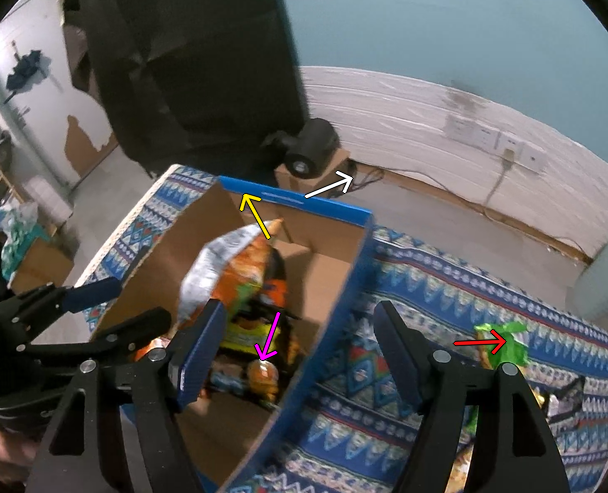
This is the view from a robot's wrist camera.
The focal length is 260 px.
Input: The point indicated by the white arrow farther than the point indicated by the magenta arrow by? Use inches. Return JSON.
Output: {"value_in": 29.5}
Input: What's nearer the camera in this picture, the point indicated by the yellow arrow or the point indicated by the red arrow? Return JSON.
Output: {"value": "point indicated by the red arrow"}
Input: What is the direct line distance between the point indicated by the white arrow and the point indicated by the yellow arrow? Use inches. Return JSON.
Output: {"value_in": 27.2}
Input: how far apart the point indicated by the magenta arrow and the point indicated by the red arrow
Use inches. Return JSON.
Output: {"value_in": 10.2}
